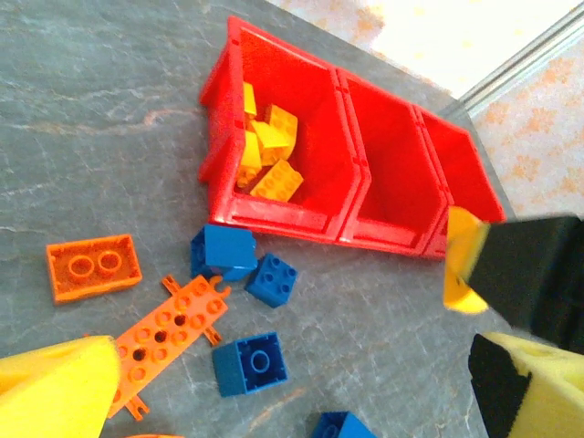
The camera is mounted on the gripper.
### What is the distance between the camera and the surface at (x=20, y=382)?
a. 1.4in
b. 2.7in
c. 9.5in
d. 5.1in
b

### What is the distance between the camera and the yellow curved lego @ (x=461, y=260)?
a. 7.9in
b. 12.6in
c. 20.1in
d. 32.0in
a

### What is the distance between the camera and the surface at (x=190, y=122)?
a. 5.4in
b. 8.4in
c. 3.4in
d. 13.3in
d

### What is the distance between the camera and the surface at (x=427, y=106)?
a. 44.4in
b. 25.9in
b

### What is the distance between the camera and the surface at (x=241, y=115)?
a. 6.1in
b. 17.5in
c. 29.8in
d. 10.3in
d

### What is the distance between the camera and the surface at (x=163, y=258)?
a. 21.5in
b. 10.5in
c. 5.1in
b

